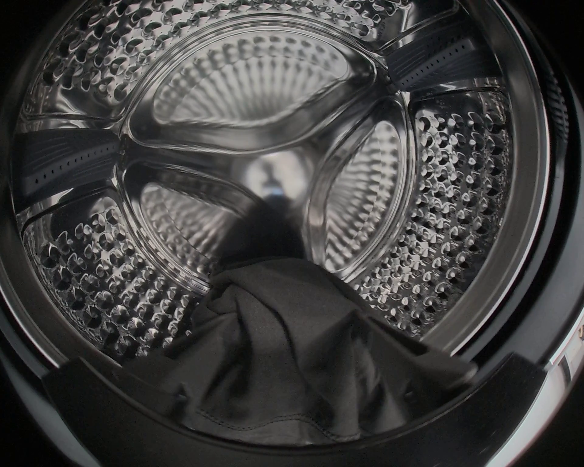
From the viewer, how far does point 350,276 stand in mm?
320

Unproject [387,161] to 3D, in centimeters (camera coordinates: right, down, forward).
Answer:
(17.3, -12.7, 24.1)

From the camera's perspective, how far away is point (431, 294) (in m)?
0.188

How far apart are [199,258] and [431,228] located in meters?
0.415

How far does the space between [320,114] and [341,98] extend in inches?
1.89

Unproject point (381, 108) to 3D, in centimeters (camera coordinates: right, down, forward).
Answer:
(14.6, -20.1, 19.2)

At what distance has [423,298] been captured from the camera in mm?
196

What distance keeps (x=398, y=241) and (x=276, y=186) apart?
0.259 m

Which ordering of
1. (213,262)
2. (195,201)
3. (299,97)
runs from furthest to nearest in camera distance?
(213,262) → (195,201) → (299,97)

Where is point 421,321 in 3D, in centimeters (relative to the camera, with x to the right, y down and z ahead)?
(20.3, 13.9, 18.1)

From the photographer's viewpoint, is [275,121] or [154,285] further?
[154,285]

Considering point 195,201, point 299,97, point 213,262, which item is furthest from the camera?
point 213,262

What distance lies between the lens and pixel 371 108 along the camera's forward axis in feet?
0.616

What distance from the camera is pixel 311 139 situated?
0.178m

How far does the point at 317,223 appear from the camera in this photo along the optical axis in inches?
8.87

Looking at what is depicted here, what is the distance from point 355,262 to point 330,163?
21.6 cm

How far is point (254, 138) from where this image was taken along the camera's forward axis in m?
0.167

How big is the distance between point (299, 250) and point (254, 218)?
0.277 ft

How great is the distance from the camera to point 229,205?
205mm

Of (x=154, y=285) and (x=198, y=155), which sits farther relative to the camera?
(x=154, y=285)

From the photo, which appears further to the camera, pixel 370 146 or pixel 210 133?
pixel 370 146

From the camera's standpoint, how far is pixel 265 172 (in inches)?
7.25

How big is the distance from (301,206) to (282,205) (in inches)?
0.99
